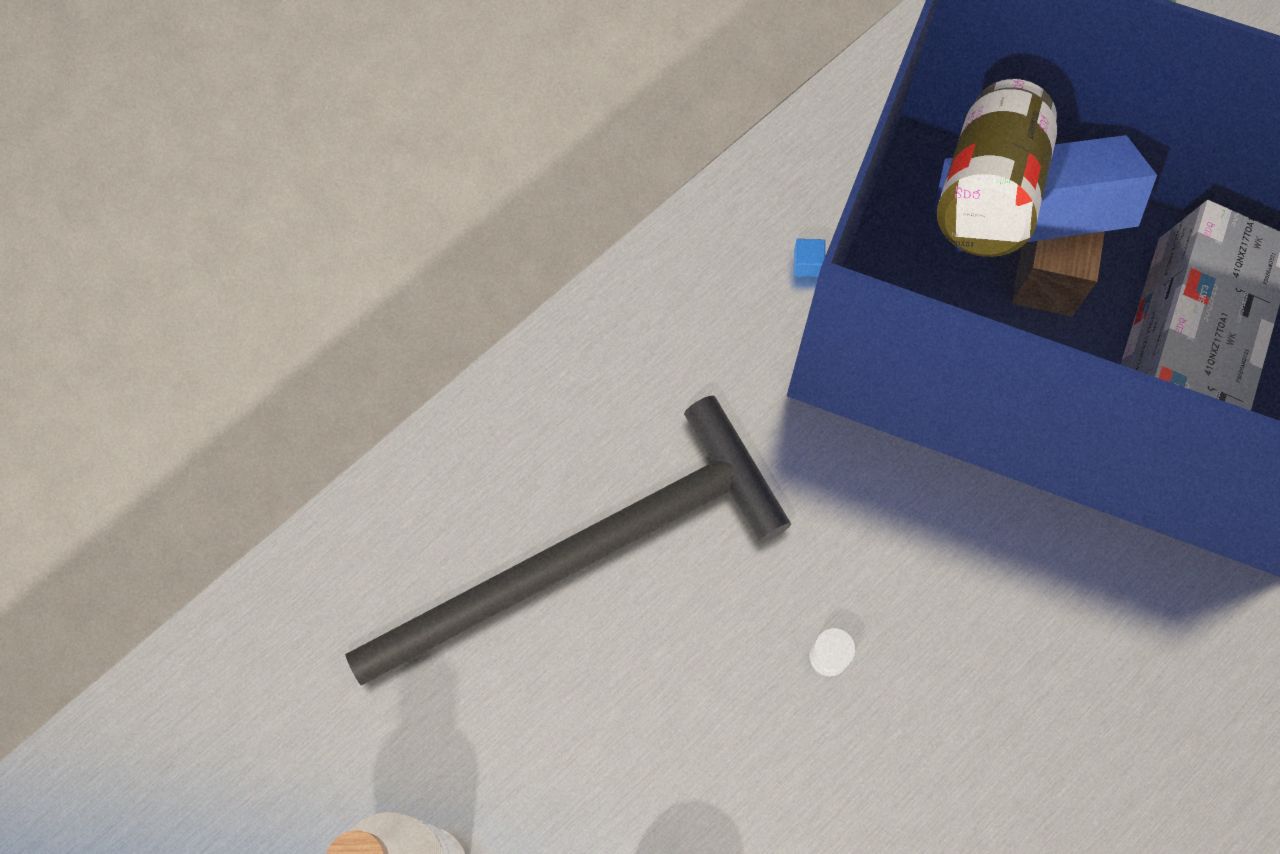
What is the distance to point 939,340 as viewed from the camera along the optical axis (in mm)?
855

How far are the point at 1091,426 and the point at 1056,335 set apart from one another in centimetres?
17.9

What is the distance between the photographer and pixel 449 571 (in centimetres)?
99.1

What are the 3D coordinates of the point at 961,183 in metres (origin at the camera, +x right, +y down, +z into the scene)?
(0.199, -0.151, 0.857)

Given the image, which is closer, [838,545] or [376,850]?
[376,850]

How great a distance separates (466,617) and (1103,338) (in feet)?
1.70

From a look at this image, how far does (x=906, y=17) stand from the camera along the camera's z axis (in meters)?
1.14

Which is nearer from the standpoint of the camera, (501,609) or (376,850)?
(376,850)

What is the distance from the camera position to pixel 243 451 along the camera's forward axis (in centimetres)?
173.4

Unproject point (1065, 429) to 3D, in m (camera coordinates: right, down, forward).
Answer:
(0.277, 0.002, 0.901)

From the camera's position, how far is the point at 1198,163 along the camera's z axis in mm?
1016

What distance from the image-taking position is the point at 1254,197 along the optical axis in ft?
3.37

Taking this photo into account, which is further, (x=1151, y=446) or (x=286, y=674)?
(x=286, y=674)

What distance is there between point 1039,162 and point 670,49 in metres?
1.13

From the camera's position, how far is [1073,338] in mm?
1045

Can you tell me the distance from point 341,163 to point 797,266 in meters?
1.00

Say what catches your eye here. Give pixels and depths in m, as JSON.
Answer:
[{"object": "cylinder", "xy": [832, 652], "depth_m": 0.937}, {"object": "block", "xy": [809, 257], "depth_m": 1.047}]

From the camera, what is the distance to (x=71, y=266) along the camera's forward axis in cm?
182.0
